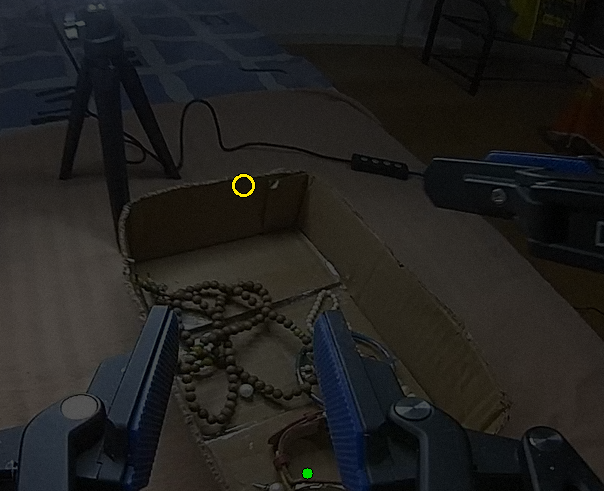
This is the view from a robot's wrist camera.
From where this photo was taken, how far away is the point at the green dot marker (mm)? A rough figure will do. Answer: 250 millimeters.
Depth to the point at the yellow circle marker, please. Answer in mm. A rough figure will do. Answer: 361 millimeters.
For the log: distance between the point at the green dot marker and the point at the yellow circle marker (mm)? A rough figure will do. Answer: 222 millimeters.
